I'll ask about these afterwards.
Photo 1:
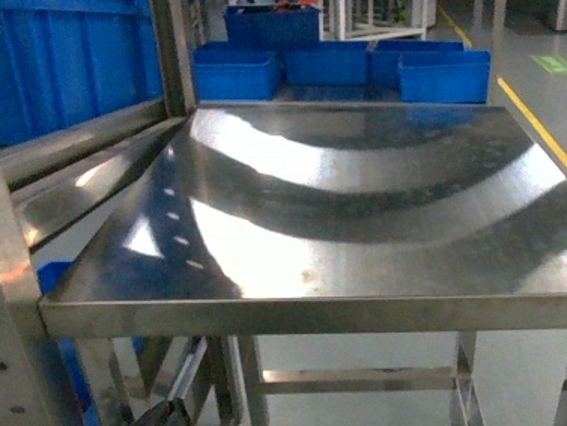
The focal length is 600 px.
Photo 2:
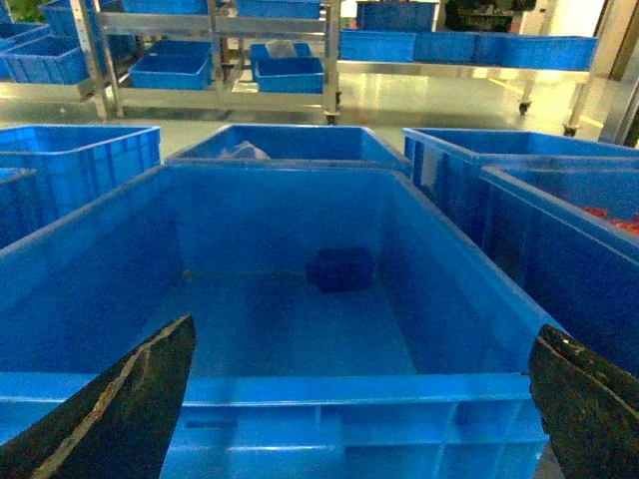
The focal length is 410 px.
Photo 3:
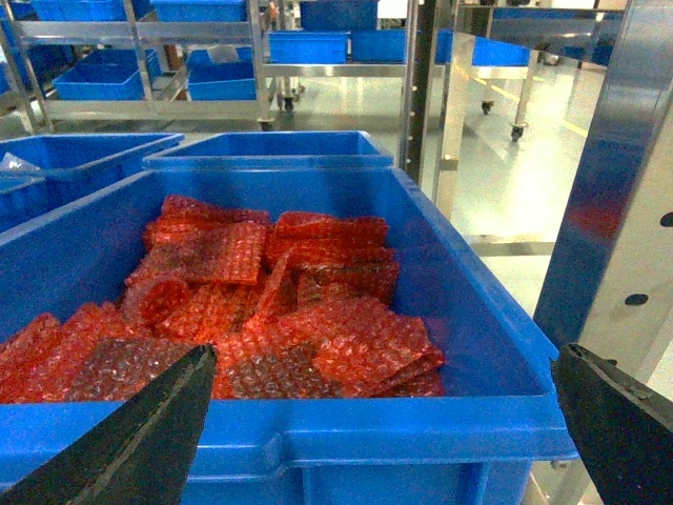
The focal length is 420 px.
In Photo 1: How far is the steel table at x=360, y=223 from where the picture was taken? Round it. 65 centimeters
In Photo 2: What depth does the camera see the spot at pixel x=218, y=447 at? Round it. 16 centimeters
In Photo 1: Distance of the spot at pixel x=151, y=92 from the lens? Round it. 111 centimeters
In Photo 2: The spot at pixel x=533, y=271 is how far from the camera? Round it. 43 centimeters
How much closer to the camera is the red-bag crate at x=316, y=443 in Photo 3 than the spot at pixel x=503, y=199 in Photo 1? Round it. 55 centimeters
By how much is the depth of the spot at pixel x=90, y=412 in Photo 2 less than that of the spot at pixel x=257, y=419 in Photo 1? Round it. 127 centimeters
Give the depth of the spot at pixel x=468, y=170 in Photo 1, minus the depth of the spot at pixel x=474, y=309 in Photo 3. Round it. 54 centimeters
